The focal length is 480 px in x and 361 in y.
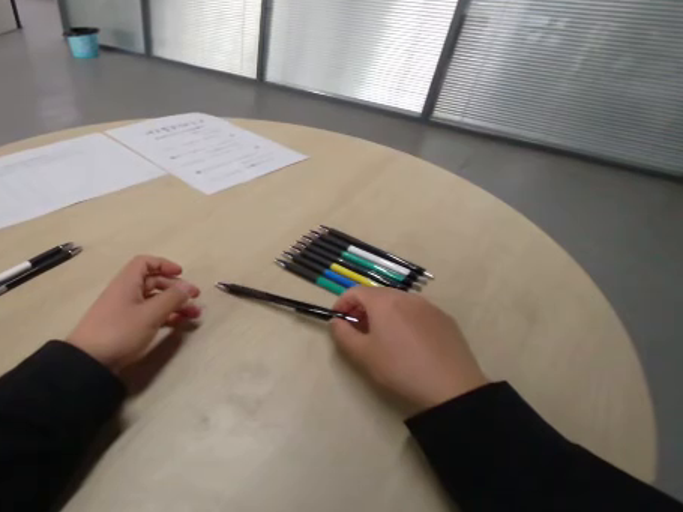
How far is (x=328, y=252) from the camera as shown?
0.587 metres

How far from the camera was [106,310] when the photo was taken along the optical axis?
0.380 meters

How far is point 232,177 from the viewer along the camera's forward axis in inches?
27.02

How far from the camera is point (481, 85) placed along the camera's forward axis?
3.144 meters

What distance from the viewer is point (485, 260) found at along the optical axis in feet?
2.079

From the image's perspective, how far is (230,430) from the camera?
408mm

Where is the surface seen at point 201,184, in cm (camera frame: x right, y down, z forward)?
(-19.3, -12.5, 66.0)

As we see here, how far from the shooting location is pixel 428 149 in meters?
2.593

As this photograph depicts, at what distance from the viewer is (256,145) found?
77.9 centimetres

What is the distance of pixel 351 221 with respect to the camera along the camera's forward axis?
66.3 centimetres
